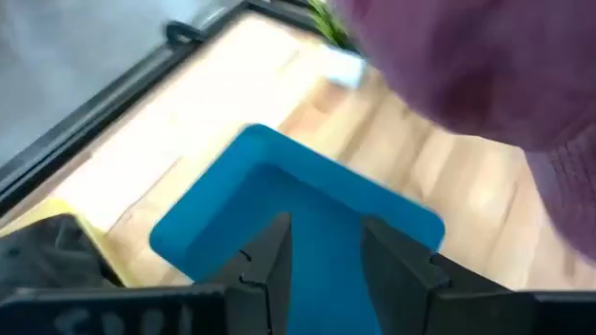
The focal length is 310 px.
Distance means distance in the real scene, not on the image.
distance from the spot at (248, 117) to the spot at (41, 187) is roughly 29.2 cm
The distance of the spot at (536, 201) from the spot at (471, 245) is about 11.4 cm.
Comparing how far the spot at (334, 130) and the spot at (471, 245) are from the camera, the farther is the spot at (334, 130).
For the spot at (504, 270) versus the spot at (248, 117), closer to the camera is the spot at (504, 270).
